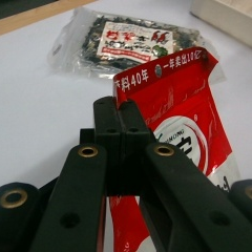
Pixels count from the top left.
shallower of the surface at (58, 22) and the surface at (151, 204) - The surface at (151, 204).
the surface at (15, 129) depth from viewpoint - 27.3 centimeters.
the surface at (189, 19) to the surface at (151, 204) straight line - 51.2 centimeters.
